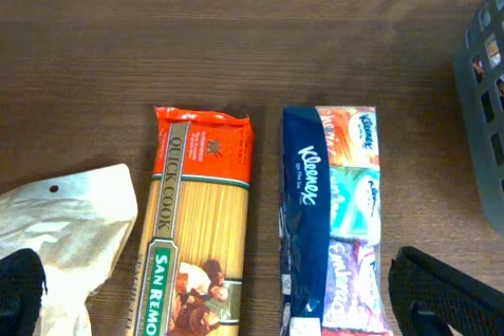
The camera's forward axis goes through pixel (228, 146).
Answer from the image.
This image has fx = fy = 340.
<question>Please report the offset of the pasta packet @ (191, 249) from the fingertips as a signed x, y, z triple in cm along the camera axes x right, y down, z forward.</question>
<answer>-2.5, 4.5, 16.9</answer>
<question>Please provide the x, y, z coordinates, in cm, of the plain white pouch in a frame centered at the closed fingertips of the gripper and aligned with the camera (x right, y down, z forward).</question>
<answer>-13.5, 2.5, 19.4</answer>
